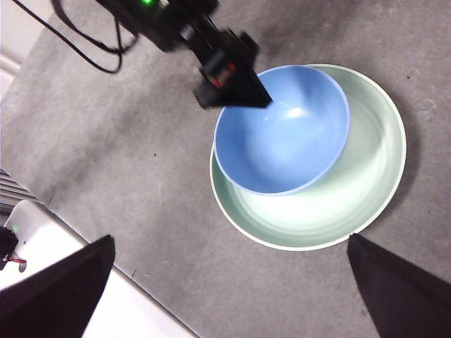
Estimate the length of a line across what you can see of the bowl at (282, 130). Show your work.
True size ≈ 13.2 cm
Opposite edges: (232, 182), (335, 81)
Size in the image = √((335 − 232)² + (182 − 81)²) = 144 px
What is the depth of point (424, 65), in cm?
31.8
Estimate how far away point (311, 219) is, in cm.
31.8
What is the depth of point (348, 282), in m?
0.291
